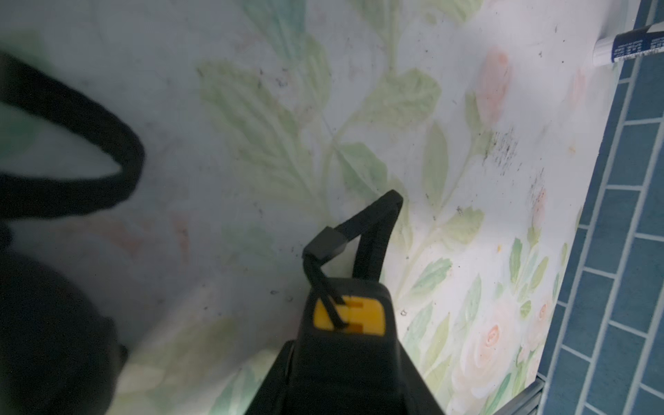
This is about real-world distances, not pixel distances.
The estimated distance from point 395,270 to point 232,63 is 124 mm.
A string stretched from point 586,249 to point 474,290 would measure 328 mm.
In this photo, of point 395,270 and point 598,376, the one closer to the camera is point 395,270.
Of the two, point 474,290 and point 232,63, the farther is point 474,290.
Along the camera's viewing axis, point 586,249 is 373 mm out.
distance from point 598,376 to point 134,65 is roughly 615 mm
